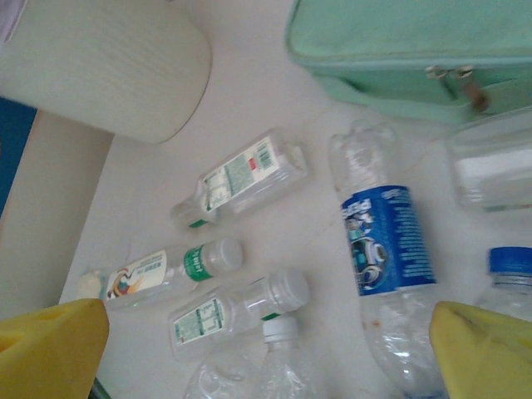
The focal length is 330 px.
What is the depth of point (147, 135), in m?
0.528
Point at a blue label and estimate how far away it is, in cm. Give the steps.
Location: (388, 253)
Endpoints: (375, 188), (397, 288)
Apparent size = √((397 − 375)² + (288 − 188)²) = 102 px
Physical size ≈ 7.5 cm
Depth = focal length × physical size / apparent size = 330 × 7.5 / 102 = 24.3 cm
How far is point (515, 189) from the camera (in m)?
0.204
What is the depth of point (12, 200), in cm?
62.9
